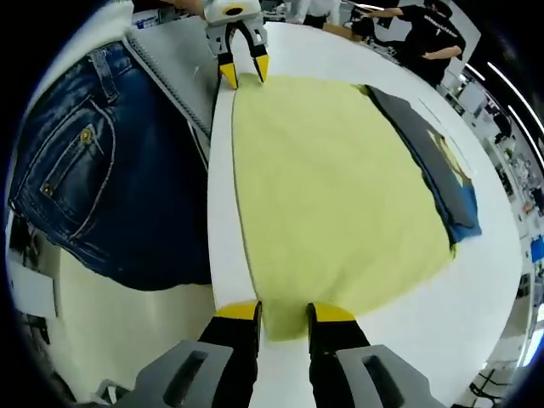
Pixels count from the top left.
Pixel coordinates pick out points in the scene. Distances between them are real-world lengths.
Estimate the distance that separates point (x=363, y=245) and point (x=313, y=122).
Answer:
That's roughly 15.2 centimetres.
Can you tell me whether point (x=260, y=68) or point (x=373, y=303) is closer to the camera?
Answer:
Point (x=373, y=303).
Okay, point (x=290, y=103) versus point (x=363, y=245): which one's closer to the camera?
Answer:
It looks like point (x=363, y=245) is nearer.
